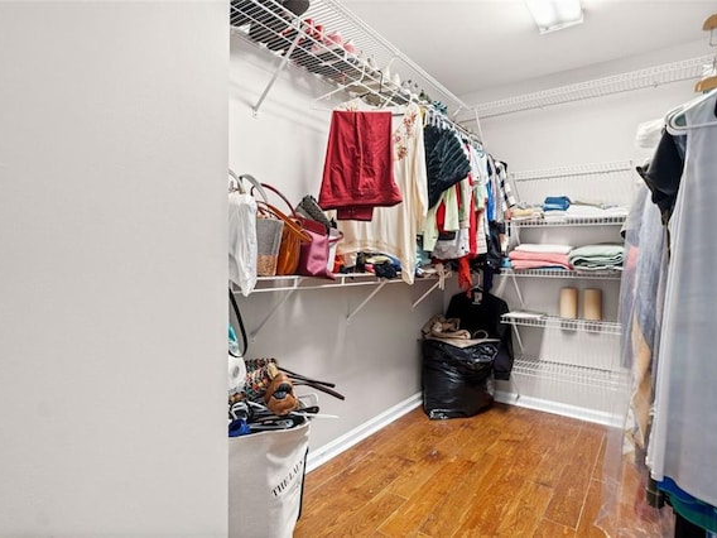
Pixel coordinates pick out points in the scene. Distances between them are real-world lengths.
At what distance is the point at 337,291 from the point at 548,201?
164cm

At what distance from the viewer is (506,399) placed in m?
3.15

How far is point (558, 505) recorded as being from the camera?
179 centimetres

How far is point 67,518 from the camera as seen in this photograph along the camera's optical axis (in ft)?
1.66

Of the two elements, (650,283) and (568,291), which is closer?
(650,283)

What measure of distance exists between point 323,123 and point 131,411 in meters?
1.92

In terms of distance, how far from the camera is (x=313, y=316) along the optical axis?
2111 millimetres

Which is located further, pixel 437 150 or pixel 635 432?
pixel 437 150

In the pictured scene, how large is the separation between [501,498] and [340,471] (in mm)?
770

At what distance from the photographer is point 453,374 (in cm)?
277

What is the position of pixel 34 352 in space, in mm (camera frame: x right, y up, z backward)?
(-392, -102, -473)

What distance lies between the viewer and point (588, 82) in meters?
2.67

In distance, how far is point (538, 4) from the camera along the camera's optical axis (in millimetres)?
2125

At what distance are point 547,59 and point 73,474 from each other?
10.7 feet

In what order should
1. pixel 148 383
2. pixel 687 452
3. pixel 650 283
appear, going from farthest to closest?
pixel 650 283 > pixel 687 452 > pixel 148 383

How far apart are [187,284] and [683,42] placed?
332 cm

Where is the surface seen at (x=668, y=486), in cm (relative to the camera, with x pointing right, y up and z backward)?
(71, -50, -94)

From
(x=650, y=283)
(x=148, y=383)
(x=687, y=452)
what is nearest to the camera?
(x=148, y=383)

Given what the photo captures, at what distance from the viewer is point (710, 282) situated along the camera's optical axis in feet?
2.86

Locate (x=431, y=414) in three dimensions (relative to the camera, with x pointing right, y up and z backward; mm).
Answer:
(496, -1005, -2775)

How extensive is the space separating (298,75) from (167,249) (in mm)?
1698

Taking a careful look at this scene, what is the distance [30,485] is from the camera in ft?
1.55
